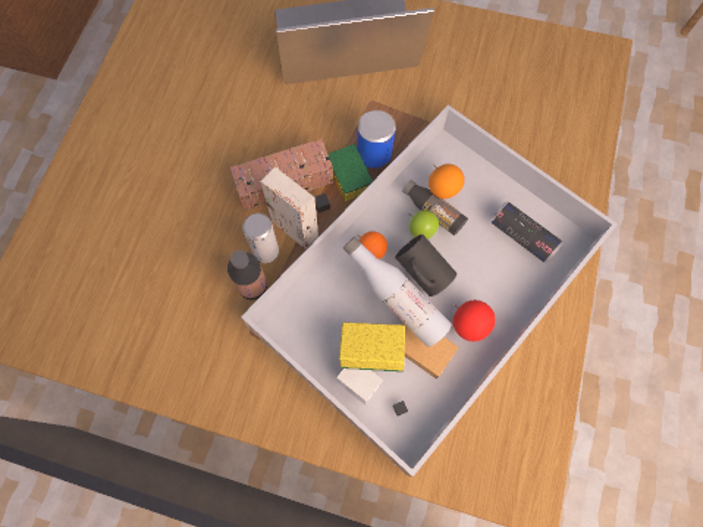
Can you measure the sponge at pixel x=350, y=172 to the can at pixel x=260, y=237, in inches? 10.1 inches.
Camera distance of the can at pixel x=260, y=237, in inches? 40.0 inches.
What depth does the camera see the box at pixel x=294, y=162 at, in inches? 44.8 inches.
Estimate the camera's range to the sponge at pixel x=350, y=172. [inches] 45.8 inches.
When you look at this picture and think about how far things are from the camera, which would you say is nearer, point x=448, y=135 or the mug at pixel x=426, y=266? The mug at pixel x=426, y=266.
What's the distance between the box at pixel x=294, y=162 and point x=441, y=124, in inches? 12.6 inches.
